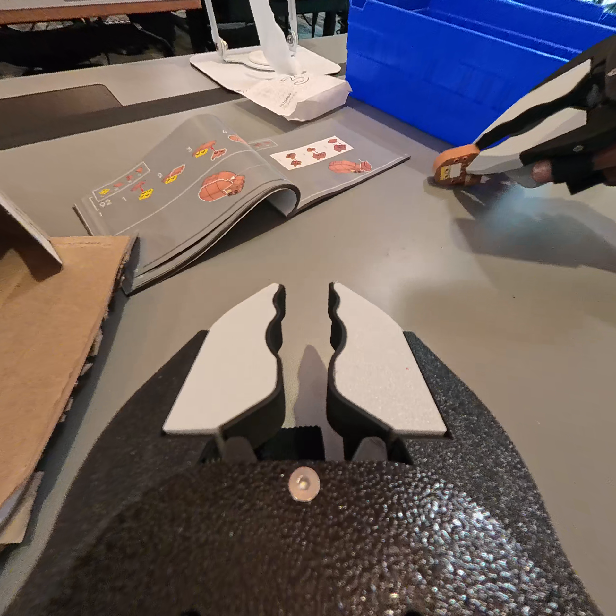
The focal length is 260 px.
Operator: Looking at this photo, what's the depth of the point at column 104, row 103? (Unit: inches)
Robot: 13
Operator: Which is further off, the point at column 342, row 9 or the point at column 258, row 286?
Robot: point at column 342, row 9
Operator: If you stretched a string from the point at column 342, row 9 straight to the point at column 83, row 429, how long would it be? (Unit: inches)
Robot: 95
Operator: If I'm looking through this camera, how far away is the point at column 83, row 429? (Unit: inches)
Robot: 6
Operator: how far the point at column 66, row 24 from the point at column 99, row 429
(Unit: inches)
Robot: 74
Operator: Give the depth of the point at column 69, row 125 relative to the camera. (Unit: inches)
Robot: 12
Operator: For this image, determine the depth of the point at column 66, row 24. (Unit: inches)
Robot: 44
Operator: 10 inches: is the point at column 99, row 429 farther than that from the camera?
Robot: no
